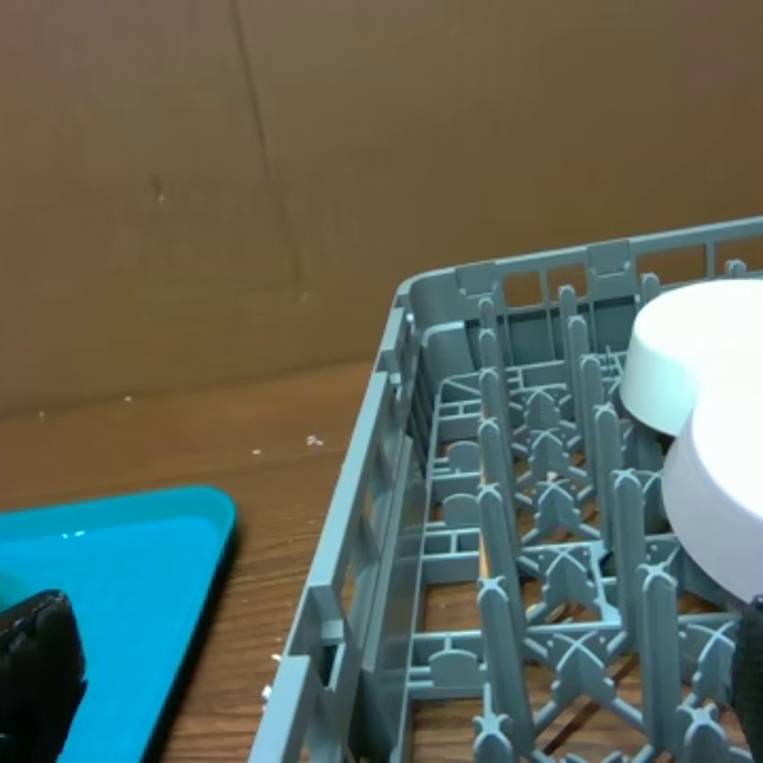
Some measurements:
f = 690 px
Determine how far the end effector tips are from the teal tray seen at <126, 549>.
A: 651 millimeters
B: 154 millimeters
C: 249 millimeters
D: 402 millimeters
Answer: D
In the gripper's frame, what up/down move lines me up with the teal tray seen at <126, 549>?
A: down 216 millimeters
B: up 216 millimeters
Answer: A
